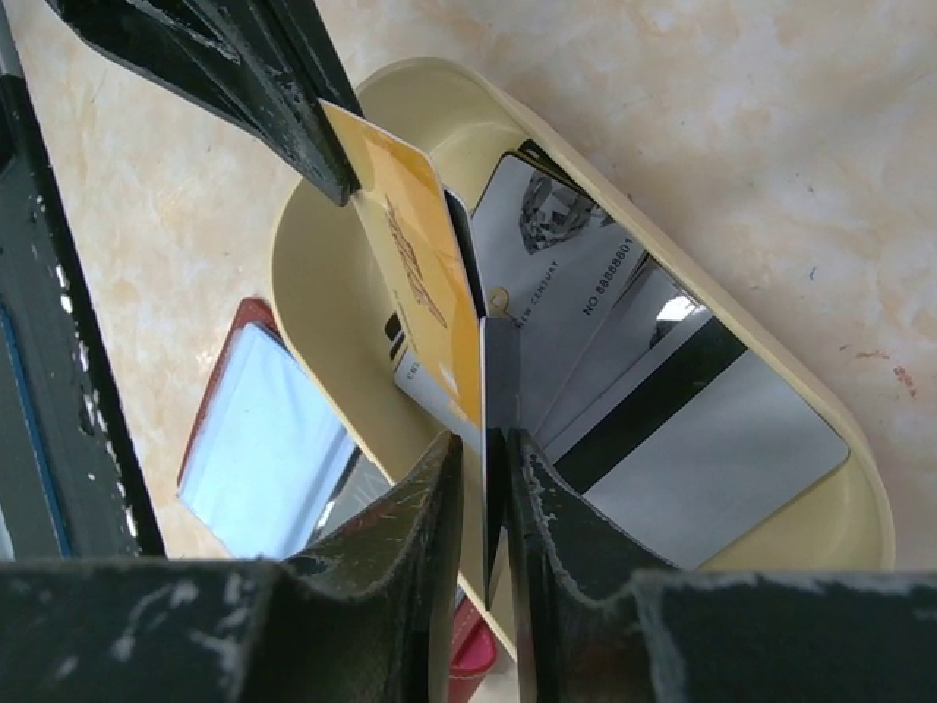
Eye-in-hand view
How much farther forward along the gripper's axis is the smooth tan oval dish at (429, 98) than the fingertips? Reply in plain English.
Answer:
Along the tool axis, the smooth tan oval dish sits beyond the tool tip by 100mm.
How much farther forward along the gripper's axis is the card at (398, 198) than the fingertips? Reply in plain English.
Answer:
Along the tool axis, the card at (398, 198) sits beyond the tool tip by 28mm.
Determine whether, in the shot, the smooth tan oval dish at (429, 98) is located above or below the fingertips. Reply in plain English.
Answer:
The smooth tan oval dish at (429, 98) appears above the fingertips in the shot.
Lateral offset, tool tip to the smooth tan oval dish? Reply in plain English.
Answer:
To be in line with the smooth tan oval dish, the fingertips should slide 17mm left.
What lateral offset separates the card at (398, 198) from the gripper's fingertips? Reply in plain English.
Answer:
The left-right offset of the card at (398, 198) with respect to the end effector is 17mm left.
